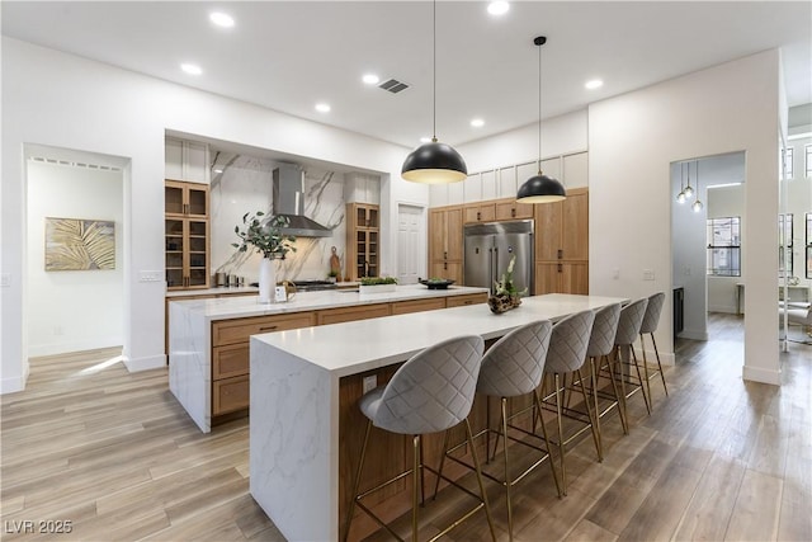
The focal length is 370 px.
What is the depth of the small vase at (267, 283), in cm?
315.4
